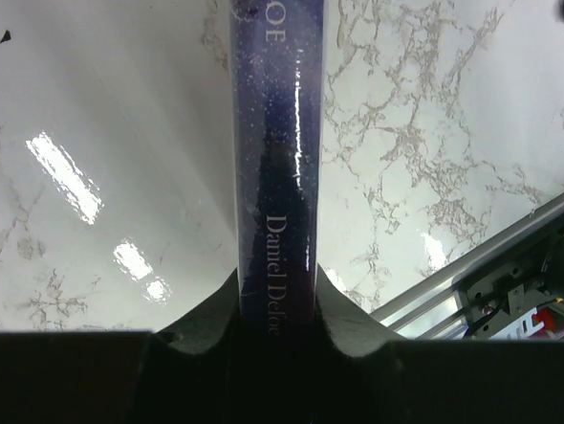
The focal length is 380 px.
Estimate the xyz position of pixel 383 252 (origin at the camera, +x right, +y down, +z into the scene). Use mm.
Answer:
(75, 30, 276)

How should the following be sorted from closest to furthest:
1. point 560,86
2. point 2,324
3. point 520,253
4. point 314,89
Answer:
point 314,89, point 2,324, point 560,86, point 520,253

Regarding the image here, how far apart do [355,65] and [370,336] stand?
19.0cm

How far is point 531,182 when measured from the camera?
300mm

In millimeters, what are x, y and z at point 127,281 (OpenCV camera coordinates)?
(-92, 42, 222)

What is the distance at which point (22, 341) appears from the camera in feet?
0.115

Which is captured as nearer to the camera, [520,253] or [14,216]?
[14,216]

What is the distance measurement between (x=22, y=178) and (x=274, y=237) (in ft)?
0.561

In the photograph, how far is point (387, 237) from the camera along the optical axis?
0.272m

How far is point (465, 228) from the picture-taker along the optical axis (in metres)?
0.293

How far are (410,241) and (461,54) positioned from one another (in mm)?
132

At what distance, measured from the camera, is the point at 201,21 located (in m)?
0.190

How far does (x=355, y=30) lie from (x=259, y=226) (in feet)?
0.595

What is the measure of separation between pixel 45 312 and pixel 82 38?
0.150 metres

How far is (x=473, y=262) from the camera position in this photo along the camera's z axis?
0.307 m

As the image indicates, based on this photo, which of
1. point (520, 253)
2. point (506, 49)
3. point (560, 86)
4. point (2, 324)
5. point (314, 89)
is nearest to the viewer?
point (314, 89)

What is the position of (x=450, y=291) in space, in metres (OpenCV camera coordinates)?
(0.141, 0.066, 0.311)

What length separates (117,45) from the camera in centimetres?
18.2

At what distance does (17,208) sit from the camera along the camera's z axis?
7.52 inches

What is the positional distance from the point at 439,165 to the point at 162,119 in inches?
7.43

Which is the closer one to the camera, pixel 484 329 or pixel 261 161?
pixel 261 161

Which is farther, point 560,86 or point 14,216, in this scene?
point 560,86

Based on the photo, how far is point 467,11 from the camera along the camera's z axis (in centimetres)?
23.4
